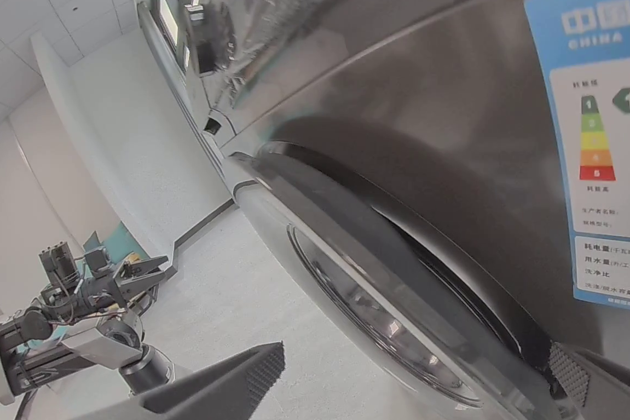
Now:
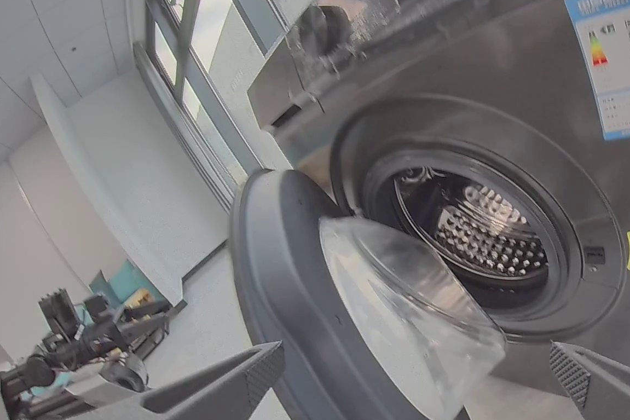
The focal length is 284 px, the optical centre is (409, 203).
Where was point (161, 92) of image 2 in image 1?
[163, 53]
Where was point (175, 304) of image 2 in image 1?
[165, 270]
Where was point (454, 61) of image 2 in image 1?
[334, 118]
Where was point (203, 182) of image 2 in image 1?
[201, 147]
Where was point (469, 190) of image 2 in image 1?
hidden
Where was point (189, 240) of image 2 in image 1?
[184, 205]
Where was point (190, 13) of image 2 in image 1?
out of view
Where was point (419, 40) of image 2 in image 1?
[285, 77]
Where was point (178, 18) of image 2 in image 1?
out of view
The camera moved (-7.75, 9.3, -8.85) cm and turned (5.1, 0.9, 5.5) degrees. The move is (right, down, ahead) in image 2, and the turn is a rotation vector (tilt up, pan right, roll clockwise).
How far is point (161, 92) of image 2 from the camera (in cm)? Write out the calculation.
Same point in image 1: (163, 53)
Lens distortion: too large to triangulate
Depth by eye ≈ 249.1 cm
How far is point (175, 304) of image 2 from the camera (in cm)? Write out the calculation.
Same point in image 1: (165, 270)
Lens distortion: too large to triangulate
Depth by eye ≈ 214.3 cm
